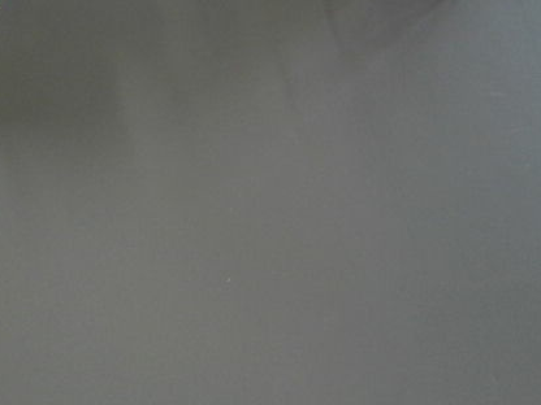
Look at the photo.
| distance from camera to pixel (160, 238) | 40 centimetres |
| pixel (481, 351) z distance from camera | 39 centimetres |
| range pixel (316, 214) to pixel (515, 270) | 13 centimetres |
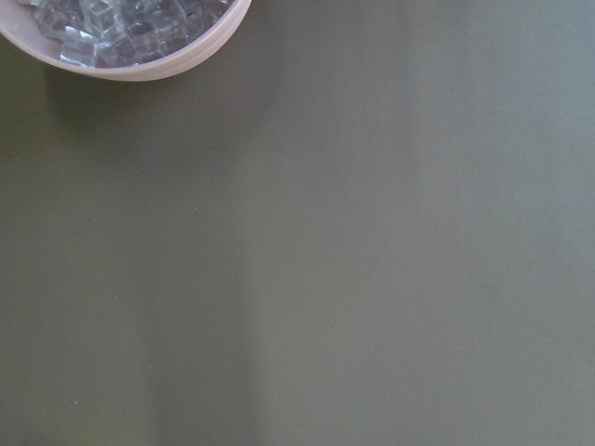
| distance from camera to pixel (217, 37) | 27 centimetres |
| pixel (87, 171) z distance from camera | 36 centimetres |
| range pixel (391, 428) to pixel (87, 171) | 33 centimetres |
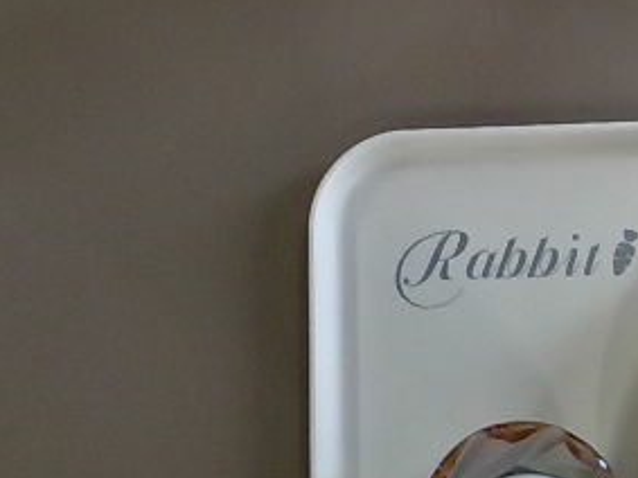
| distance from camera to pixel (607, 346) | 36 centimetres |
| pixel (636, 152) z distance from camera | 36 centimetres |
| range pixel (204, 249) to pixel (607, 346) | 15 centimetres |
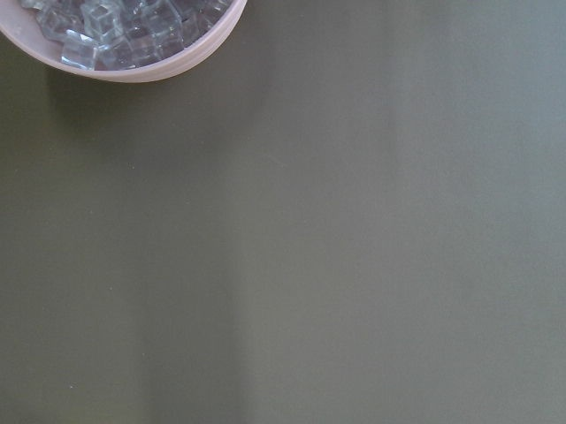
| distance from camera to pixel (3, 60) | 36 centimetres |
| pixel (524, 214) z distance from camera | 35 centimetres |
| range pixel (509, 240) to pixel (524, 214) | 3 centimetres |
